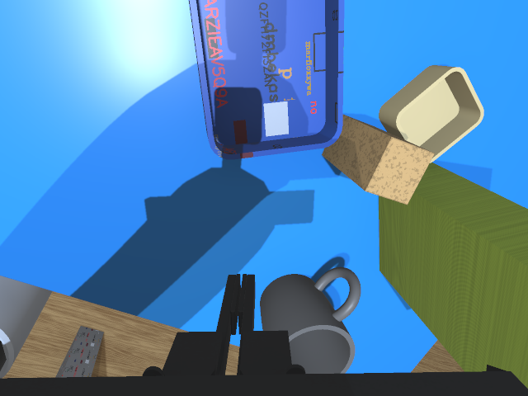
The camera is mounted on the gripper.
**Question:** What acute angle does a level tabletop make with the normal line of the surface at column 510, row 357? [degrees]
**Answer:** 0 degrees.

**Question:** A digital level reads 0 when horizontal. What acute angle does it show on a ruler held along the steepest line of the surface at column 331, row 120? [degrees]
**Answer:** 90 degrees.

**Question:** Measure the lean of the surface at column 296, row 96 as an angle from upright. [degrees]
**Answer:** 90 degrees.

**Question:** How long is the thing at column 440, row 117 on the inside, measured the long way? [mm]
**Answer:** 61 millimetres.

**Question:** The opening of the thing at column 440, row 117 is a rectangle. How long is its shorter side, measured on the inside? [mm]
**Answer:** 52 millimetres.

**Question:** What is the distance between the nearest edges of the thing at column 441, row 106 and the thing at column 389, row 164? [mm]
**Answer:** 7 millimetres.

